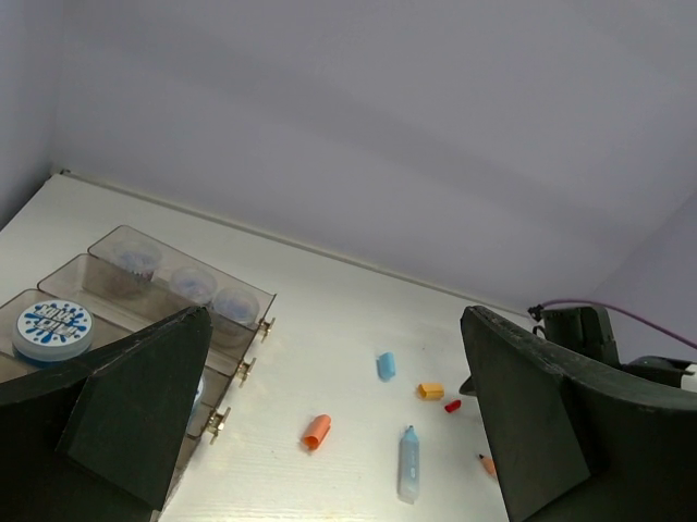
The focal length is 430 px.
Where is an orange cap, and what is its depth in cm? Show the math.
Pixel: (318, 430)
Edges: (307, 447), (326, 415)
Span in the image = √((326 - 307)² + (447 - 415)²) = 37 px
Physical span ≈ 4.2 cm
Distance from the camera = focal length × physical span / span in the image = 430 × 4.2 / 37 = 48.8 cm
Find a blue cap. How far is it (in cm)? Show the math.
Pixel: (386, 361)
Edges: (386, 352), (386, 381)
Span in the image = 381 - 352 = 29 px
Physical span ≈ 4.4 cm
Distance from the camera = focal length × physical span / span in the image = 430 × 4.4 / 29 = 65.2 cm
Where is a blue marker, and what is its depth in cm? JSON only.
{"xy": [407, 488], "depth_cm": 51.4}
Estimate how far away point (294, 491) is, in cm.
45.3
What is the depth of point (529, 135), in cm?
78.6
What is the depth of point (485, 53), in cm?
68.9
